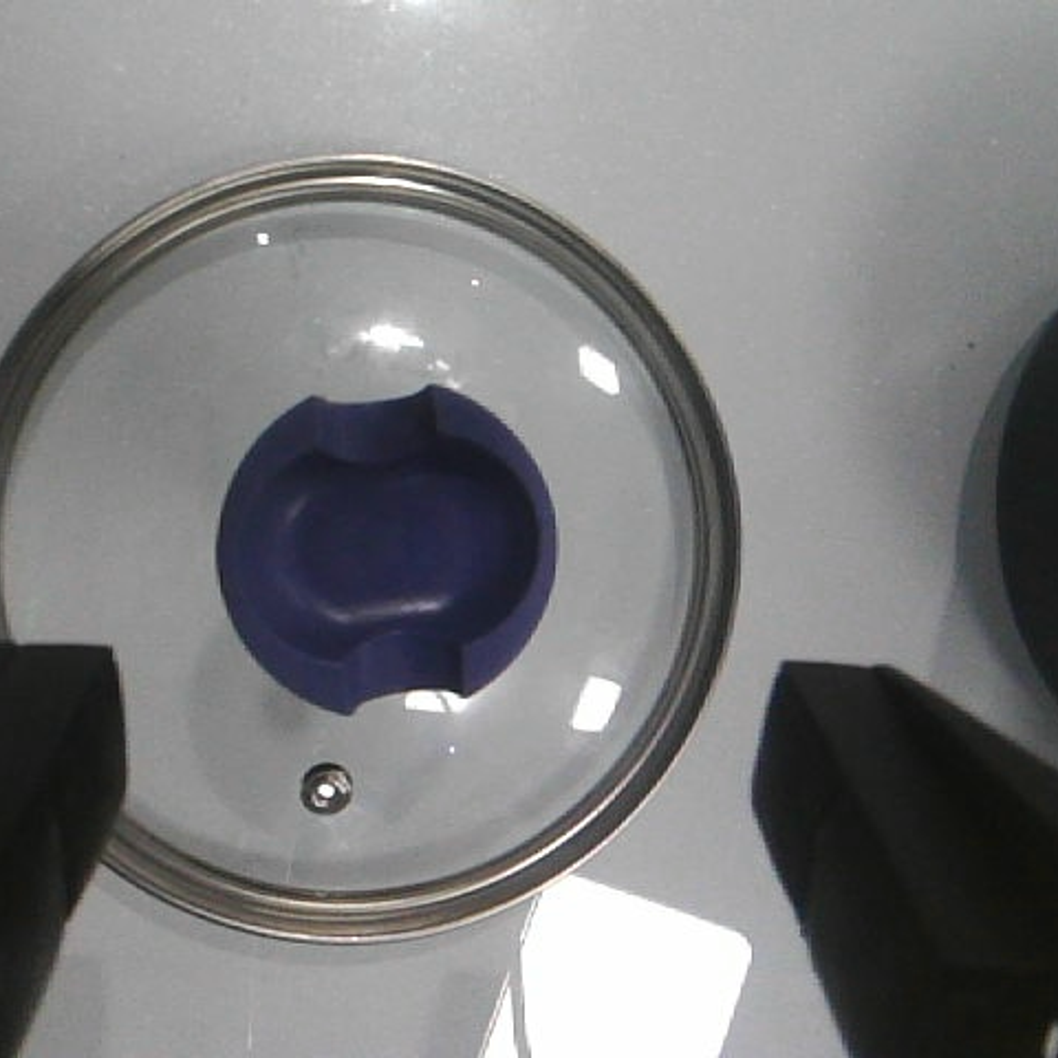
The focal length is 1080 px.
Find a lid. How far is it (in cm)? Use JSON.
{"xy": [344, 441], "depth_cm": 19.9}
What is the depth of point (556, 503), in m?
0.26
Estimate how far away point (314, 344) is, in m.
0.25
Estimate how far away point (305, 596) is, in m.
0.20
